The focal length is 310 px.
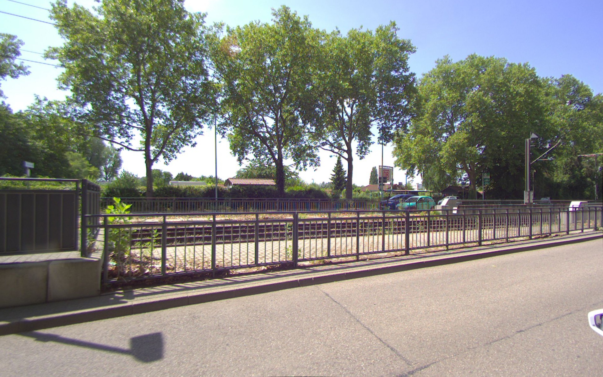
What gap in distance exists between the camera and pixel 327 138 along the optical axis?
130 ft

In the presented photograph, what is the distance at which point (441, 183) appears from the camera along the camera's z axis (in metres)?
68.9

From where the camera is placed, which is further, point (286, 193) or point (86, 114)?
point (286, 193)

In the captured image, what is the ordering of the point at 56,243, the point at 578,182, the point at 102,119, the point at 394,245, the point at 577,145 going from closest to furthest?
the point at 56,243 → the point at 394,245 → the point at 102,119 → the point at 577,145 → the point at 578,182

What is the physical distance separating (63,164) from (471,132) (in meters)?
76.3

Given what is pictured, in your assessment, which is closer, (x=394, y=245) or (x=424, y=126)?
(x=394, y=245)

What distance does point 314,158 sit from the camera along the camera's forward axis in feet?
135

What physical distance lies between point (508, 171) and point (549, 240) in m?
46.0

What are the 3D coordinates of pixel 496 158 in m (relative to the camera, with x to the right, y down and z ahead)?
(32.92, -5.26, 52.97)

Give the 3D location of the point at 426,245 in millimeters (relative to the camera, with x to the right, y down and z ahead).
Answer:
(2846, 1218, 7177)

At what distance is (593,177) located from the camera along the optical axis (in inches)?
2565

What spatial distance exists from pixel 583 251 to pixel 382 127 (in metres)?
28.5

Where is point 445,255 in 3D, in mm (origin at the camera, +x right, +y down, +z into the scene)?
(3045, 1343, 6664)

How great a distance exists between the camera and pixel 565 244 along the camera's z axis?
9159 mm

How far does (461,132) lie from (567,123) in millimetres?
25301

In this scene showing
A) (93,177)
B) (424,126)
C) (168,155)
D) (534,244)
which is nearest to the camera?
(534,244)

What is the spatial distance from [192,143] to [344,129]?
22.2 metres

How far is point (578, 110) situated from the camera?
52400mm

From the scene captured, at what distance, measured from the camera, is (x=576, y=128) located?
54467mm

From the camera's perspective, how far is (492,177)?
51.5 meters

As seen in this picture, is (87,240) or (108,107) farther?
(108,107)

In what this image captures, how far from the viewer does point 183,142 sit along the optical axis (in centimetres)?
2974

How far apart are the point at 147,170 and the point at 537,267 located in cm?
2704
